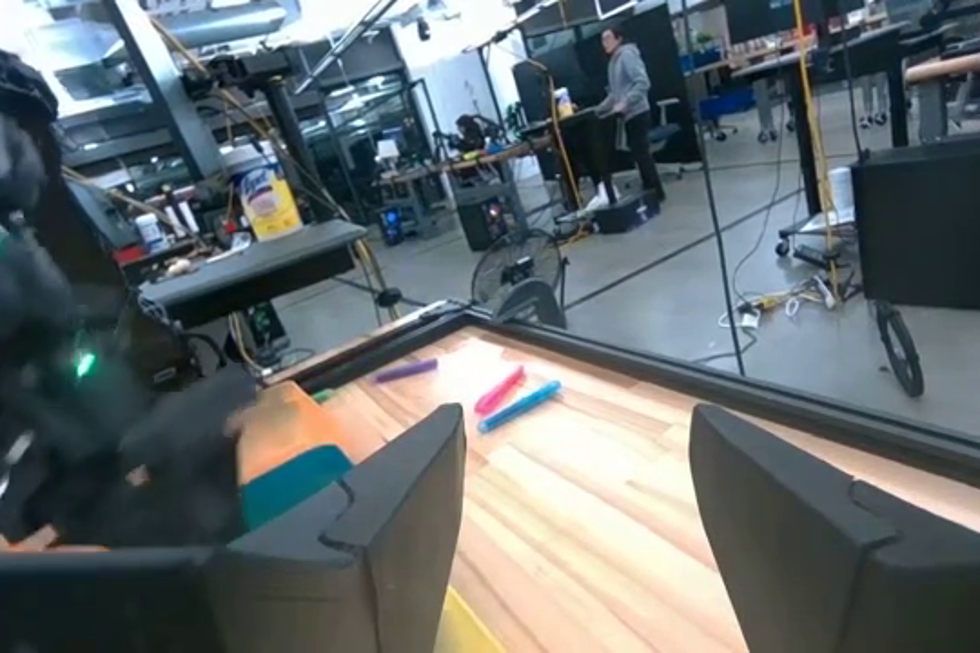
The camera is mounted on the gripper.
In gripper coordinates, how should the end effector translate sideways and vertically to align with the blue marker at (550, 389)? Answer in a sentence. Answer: Move the gripper 12 millimeters to the right and 190 millimeters down.
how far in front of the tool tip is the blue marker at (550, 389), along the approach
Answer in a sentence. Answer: The gripper's remaining advance to be level with the blue marker at (550, 389) is 402 millimeters.
